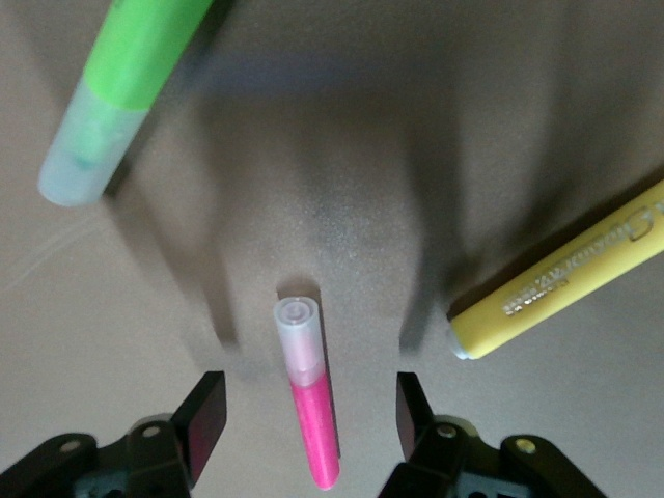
Query: From the camera, how far is the yellow marker @ (571,274) (centimetres)?
Result: 11.8 cm
Query: From the camera, how far is pixel (100,439) (centimetres)?
Result: 22.4 cm
Query: From the camera, how far is pixel (515,239) (centimetres)?
Result: 12.4 cm
Query: From the camera, how far is pixel (58,340) (centimetres)?
Result: 17.0 cm
Query: From the camera, how far is pixel (86,239) (centimetres)?
Result: 13.4 cm
Query: From the camera, how far is pixel (479,86) (centimetres)?
Result: 9.7 cm
Query: depth of pixel (238,376)
Measure in centimetres.
Result: 17.8 cm
